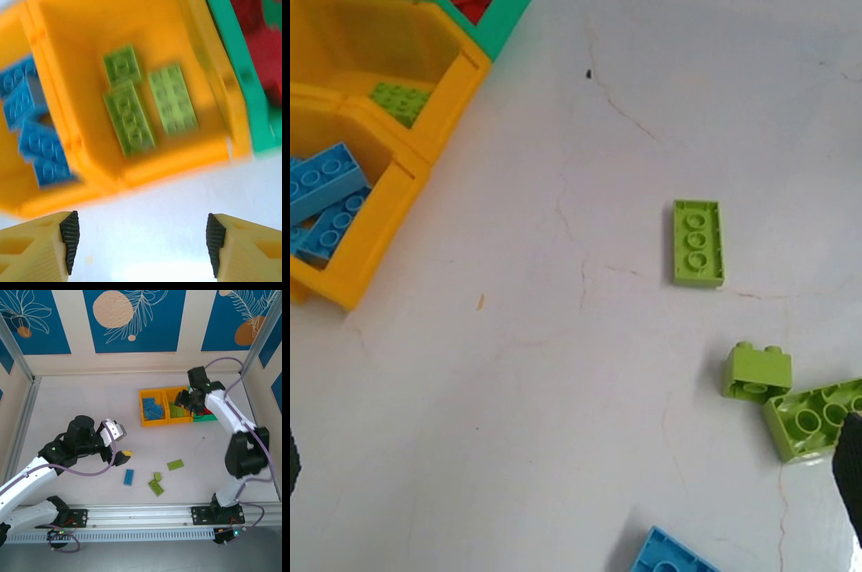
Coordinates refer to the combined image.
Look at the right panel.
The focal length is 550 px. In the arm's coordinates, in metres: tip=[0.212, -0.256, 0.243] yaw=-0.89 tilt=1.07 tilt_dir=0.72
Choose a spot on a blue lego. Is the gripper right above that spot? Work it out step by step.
Blue lego: pixel (676, 552)
Spot straight below the gripper: (594, 565)
Gap right in the image ≈ 0.041 m
Gap up in the image ≈ 0.003 m
Image right, in the arm's axes = (cos(yaw), sin(yaw)) = (cos(-0.89), sin(-0.89)) = (0.629, -0.777)
Image up, in the arm's axes = (-sin(yaw), cos(yaw)) = (0.777, 0.629)
Move = gap right × image right + gap up × image up = 0.041 × (0.629, -0.777) + 0.003 × (0.777, 0.629) = (0.028, -0.030) m
Goal = tip + move = (0.212, -0.256) + (0.028, -0.030) = (0.240, -0.286) m
Distance to move = √(0.028² + (-0.030)²) = 0.041 m
Lined up (within 0.02 m)? 0.041 ≥ 0.02, so no
